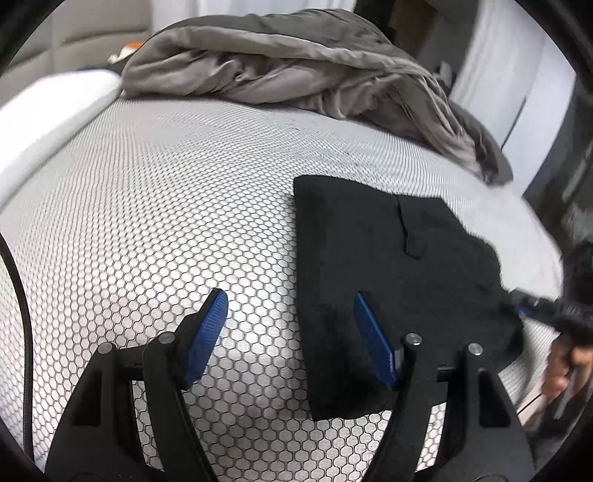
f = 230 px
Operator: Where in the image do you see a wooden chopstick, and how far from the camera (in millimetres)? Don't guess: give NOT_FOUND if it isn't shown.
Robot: NOT_FOUND
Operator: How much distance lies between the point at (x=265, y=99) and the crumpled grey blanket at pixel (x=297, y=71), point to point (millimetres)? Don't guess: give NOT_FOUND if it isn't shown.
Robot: 122 millimetres.
